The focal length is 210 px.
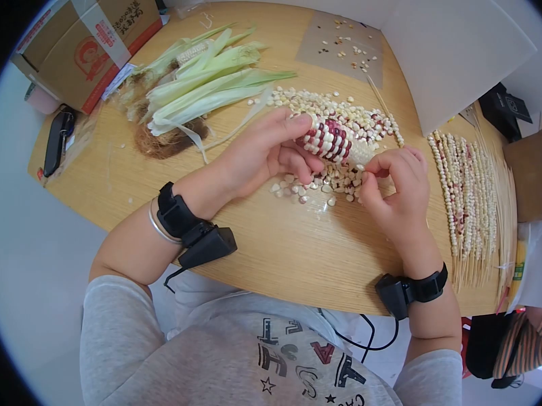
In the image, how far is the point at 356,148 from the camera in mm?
215

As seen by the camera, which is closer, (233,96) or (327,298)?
(327,298)

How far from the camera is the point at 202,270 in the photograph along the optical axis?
25.5 cm

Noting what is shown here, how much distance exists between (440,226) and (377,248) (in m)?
0.140

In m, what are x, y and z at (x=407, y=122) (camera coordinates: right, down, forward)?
(0.238, -0.147, 0.292)

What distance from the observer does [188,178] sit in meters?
0.206

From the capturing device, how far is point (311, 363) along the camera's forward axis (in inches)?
7.84

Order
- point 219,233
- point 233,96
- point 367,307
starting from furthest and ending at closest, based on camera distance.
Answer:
point 233,96 > point 367,307 > point 219,233

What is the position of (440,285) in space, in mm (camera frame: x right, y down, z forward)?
(214, 106, 185)

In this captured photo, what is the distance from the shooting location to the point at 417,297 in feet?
0.662

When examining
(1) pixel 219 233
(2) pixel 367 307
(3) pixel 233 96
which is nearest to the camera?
(1) pixel 219 233

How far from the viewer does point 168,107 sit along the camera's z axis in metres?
0.234

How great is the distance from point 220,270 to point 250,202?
9.7 centimetres

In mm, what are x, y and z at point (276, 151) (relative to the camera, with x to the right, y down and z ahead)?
(6, -59, 234)

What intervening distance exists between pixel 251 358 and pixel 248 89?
34.9 cm

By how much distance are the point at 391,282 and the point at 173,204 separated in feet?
0.882

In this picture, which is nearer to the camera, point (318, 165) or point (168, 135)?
point (318, 165)

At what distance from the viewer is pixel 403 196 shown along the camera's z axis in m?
0.171

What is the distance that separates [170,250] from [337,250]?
20.9 centimetres

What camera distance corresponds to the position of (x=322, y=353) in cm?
20.4

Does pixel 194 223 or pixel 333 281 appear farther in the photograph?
pixel 333 281

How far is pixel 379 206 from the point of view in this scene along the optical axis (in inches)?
7.54

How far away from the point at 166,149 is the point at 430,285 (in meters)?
0.395
